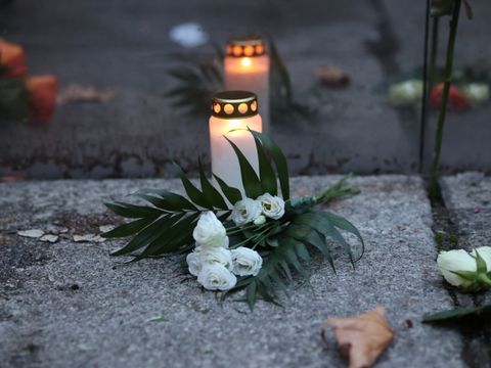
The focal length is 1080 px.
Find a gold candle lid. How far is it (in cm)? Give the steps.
Position in the image: (234, 104)
Edge pixels: (212, 105), (257, 103)
Span in pixels = √((257 - 212)² + (105 - 103)²) = 45 px
Actual span ≈ 6.0 cm
Distance = focal length · actual span / span in pixels = 1080 · 6.0 / 45 = 144.0 cm
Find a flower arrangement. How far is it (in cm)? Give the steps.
Position in the image: (237, 228)
Edge pixels: (102, 234), (354, 226)
Span in pixels = √((354 - 102)² + (234 - 226)²) = 252 px
Actual span ≈ 32.4 cm
Distance = focal length · actual span / span in pixels = 1080 · 32.4 / 252 = 138.9 cm
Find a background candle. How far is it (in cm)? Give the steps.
Position in the image: (235, 131)
Edge pixels: (232, 203), (236, 91)
Span in pixels = √((236 - 232)² + (203 - 91)²) = 112 px
Actual span ≈ 15.2 cm
Distance = focal length · actual span / span in pixels = 1080 · 15.2 / 112 = 146.6 cm
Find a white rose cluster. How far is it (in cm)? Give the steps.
Position in the image: (219, 257)
Edge pixels: (195, 227), (236, 281)
Span in pixels = √((236 - 195)² + (281 - 227)²) = 68 px
Actual span ≈ 8.3 cm
Distance = focal length · actual span / span in pixels = 1080 · 8.3 / 68 = 131.8 cm
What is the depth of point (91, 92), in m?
1.80
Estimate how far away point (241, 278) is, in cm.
133.8
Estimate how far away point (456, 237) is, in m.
1.47
